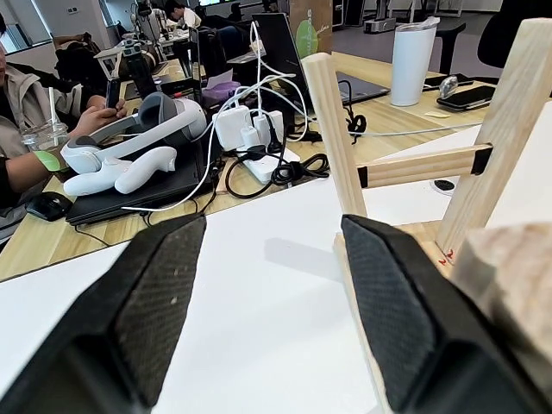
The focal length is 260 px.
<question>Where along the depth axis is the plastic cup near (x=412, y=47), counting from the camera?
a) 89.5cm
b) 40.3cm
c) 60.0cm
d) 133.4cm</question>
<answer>c</answer>
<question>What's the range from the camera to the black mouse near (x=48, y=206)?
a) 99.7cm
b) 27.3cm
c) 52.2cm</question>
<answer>c</answer>
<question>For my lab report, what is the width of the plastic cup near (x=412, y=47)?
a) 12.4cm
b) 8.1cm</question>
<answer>b</answer>
